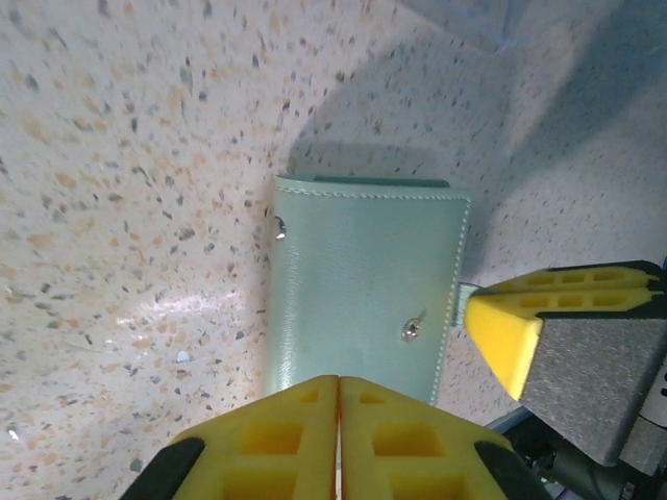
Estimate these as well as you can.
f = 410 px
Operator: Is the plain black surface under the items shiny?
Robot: The surface isn't plain black; it's light with tan and grey speckles, and it does show a shiny reflection.
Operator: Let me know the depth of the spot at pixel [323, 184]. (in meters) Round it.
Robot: 0.12 m.
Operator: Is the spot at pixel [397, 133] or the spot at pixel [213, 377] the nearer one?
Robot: The spot at pixel [213, 377].
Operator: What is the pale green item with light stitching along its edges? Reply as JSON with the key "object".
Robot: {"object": "wallet or small notebook cover"}
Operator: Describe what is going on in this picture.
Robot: A pale green item with stitched edges and metal fittings lies on a speckled, light-coloured surface. Yellow gripper fingers reach in from the bottom, and another yellow and grey gripper is at the right, by a small tab on the item's edge. Part of something clear shows at the top.
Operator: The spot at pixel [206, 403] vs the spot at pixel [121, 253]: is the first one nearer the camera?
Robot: Nope.
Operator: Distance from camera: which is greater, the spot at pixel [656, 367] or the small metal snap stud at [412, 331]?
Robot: The small metal snap stud at [412, 331].
